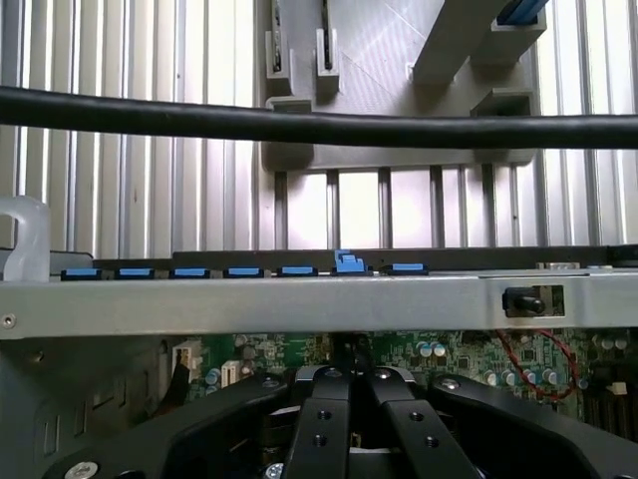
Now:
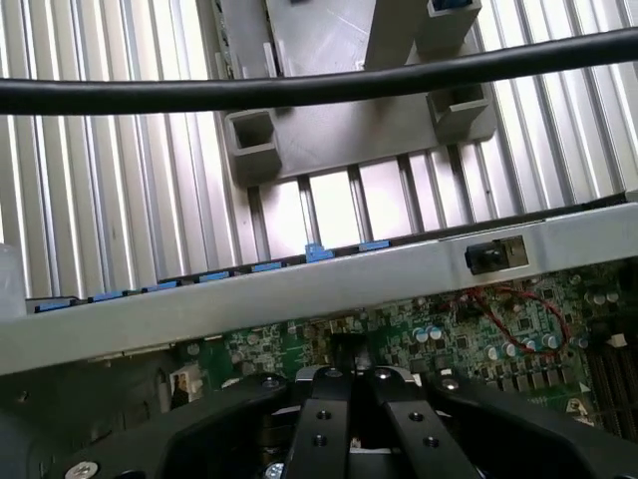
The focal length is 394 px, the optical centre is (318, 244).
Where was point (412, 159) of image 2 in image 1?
[445, 171]
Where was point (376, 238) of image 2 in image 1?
[395, 244]
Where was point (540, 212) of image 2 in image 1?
[565, 248]
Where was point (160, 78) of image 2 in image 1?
[205, 46]
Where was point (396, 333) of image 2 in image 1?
[400, 343]
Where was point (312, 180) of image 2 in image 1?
[341, 175]
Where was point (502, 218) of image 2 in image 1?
[525, 246]
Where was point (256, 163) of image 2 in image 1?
[288, 149]
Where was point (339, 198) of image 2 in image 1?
[365, 198]
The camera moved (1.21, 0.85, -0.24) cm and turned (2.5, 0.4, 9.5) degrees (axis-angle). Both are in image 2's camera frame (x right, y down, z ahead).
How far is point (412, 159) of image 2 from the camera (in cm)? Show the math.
Match in image 1: (445, 171)
Lens distortion: small
With the camera's turn undone = (445, 171) rotated by (-2.5, -0.4, -9.5) degrees = (429, 169)
Shift in x = 429 − 412 = 17 px
Pixels from centre = 429 − 318 = 111 px
Depth = (focal length × move right − pixels from centre × move ahead) / shift = (394 × 1.21 − 111 × (-0.24)) / 17 = (476.74 − (-26.64)) / 17 = 503.38 / 17 = 29.6 cm
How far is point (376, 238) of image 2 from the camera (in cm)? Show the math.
Match in image 1: (395, 244)
Lens distortion: small
With the camera's turn undone = (395, 244) rotated by (-2.5, -0.4, -9.5) degrees = (393, 249)
Shift in x = 393 − 376 = 17 px
Pixels from centre = 393 − 318 = 75 px
Depth = (focal length × move right − pixels from centre × move ahead) / shift = (394 × 1.21 − 75 × (-0.24)) / 17 = (476.74 − (-18)) / 17 = 494.74 / 17 = 29.1 cm
